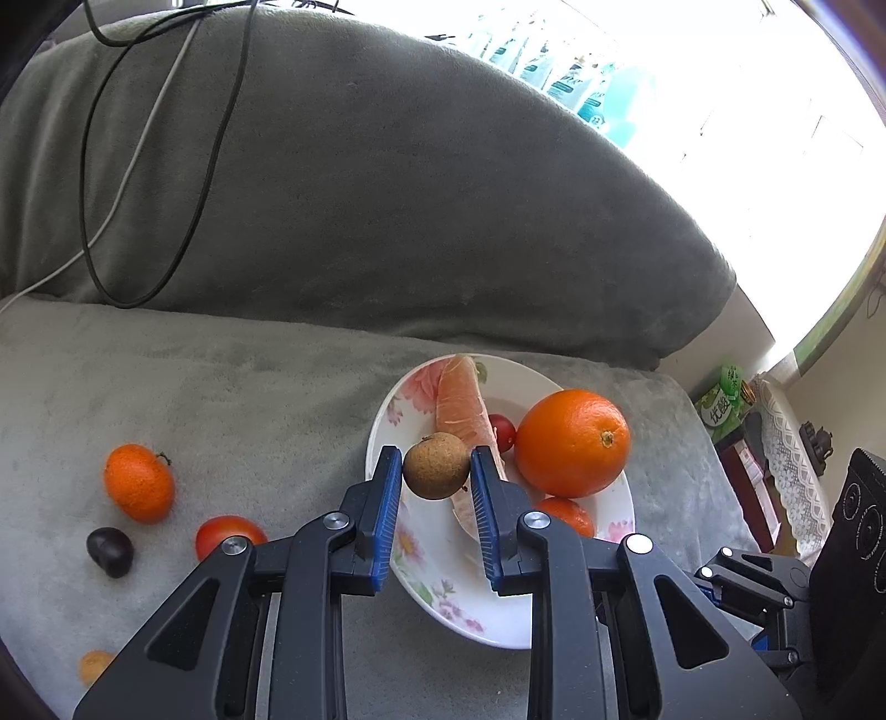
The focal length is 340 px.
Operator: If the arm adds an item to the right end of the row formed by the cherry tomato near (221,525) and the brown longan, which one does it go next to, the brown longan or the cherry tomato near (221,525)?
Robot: The brown longan
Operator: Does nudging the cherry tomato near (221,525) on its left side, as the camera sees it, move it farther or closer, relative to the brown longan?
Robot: Closer
